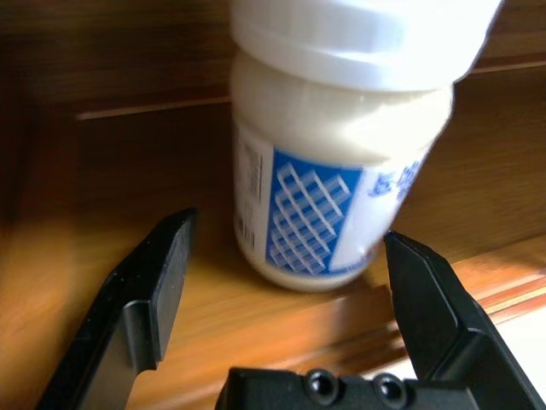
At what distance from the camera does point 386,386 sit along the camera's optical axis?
63 mm

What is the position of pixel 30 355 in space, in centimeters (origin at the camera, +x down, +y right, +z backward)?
(4.4, -7.1, -9.8)

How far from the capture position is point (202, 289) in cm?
11.4

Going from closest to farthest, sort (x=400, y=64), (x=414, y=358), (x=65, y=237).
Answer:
(x=400, y=64), (x=414, y=358), (x=65, y=237)

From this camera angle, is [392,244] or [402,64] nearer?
[402,64]

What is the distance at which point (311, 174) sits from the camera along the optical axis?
7.9cm

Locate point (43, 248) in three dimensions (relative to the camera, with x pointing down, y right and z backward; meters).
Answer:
(0.015, -0.085, -0.123)

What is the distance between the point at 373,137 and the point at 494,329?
0.161ft

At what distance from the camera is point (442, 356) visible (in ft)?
0.249

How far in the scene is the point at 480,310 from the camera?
0.249 ft

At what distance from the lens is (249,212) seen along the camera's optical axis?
100 mm

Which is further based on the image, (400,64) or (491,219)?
(491,219)

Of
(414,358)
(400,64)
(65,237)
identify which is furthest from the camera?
(65,237)

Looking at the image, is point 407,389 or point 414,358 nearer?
point 407,389

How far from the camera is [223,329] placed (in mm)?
106

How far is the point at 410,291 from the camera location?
0.302 feet

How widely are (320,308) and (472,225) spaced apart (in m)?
0.078

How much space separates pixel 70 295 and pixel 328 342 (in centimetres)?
8.7

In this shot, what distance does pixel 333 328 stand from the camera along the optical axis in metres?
0.110

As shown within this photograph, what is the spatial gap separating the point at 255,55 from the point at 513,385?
84 millimetres

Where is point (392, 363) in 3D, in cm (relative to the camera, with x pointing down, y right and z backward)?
(4.6, 3.5, -9.9)

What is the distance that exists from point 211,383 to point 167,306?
0.102ft
